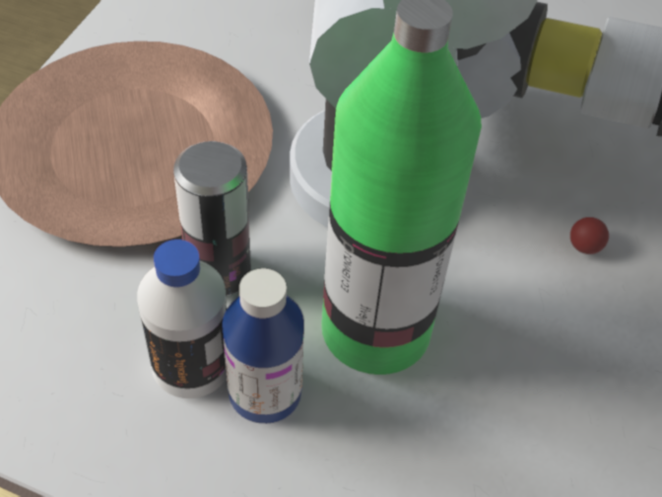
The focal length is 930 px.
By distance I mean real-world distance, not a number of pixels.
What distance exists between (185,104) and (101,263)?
19.7 cm

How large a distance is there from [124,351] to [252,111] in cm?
26.9

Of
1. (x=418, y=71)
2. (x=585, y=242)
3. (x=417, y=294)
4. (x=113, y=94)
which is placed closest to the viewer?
(x=418, y=71)

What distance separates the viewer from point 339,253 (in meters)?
0.63

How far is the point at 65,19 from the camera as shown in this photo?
215.2 cm

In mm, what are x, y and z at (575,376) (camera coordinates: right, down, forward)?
(190, 99, 729)

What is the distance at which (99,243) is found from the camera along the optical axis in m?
0.76

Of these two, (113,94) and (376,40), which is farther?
(113,94)

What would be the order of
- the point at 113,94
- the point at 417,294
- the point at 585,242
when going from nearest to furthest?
the point at 417,294, the point at 585,242, the point at 113,94

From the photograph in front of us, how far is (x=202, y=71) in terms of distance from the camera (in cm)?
90.3

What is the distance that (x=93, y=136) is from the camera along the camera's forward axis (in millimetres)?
857

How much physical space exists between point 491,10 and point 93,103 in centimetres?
42.5

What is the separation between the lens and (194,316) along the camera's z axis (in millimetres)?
625

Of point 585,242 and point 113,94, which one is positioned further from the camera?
point 113,94

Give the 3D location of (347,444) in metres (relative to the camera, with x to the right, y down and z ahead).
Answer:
(0.012, 0.144, 0.684)

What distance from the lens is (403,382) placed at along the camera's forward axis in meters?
0.72

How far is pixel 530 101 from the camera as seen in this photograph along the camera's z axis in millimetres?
917

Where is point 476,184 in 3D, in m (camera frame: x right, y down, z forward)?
(0.131, -0.057, 0.846)

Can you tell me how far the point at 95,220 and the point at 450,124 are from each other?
37.3 centimetres

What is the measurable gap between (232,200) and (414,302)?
148 mm

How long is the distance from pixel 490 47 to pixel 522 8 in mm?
140

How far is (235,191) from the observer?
66.4 centimetres
